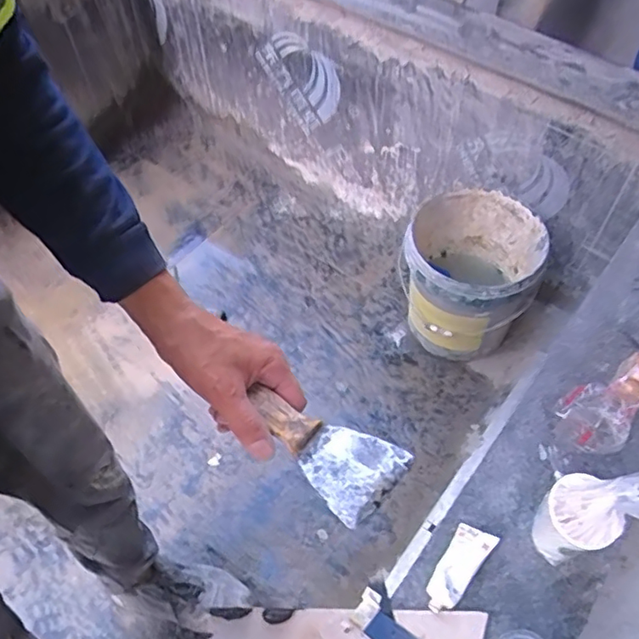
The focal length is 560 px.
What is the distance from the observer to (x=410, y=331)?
149.2cm

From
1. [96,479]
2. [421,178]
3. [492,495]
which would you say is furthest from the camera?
[421,178]

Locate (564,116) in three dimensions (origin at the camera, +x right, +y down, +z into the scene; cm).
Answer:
(49.8, -40.8, 114.1)

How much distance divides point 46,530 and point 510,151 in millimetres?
1311

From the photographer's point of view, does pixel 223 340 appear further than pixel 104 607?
No

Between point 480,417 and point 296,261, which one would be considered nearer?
point 480,417

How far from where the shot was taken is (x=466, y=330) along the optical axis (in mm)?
1284

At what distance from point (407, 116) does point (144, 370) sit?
3.036 feet

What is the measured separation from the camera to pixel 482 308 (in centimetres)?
117.9

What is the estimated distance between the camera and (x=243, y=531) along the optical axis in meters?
1.18

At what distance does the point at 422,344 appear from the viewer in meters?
1.46

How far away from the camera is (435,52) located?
1275 millimetres

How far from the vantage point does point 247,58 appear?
1.72 meters

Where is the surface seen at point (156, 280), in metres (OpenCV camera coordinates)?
(-0.123, -0.028, 0.438)

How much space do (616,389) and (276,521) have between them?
2.583 ft

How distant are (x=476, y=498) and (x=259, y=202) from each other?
140.6cm

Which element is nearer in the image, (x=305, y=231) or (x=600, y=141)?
(x=600, y=141)

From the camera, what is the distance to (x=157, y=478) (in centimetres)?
125.5

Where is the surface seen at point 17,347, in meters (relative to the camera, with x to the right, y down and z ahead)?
(-0.296, 0.030, 0.569)

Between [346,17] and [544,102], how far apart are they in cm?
51.7

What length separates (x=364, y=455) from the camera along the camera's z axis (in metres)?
0.42

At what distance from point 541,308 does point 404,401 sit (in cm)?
48.3

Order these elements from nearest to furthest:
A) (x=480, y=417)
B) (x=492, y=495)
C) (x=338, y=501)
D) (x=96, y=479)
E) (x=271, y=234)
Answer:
(x=338, y=501) < (x=492, y=495) < (x=96, y=479) < (x=480, y=417) < (x=271, y=234)
